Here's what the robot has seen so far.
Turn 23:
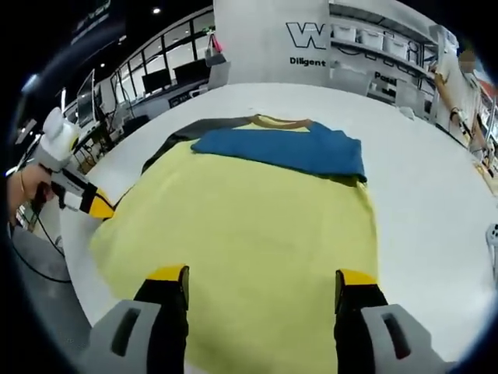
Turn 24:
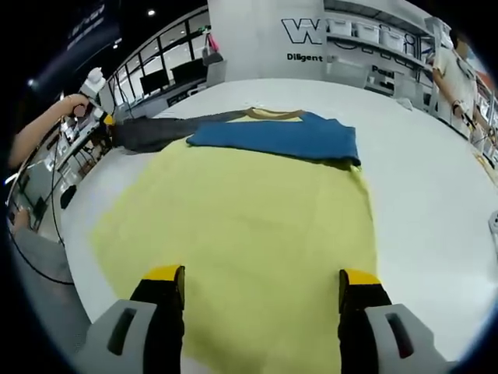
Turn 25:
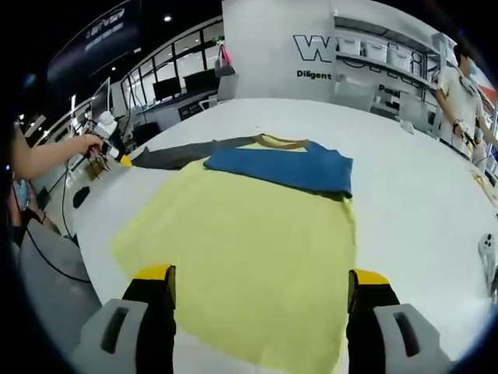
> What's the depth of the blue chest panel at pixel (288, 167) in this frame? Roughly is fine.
30 centimetres
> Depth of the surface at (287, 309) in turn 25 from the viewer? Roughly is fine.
13 centimetres
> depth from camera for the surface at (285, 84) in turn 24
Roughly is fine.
64 centimetres
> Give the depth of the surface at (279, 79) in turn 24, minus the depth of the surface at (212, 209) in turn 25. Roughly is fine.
53 centimetres
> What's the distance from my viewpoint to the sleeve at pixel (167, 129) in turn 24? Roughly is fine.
33 centimetres
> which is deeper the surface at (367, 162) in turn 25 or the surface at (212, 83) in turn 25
the surface at (212, 83) in turn 25
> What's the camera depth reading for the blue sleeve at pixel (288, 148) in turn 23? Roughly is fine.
25 centimetres
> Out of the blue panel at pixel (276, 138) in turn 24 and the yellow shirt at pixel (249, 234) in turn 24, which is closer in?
the yellow shirt
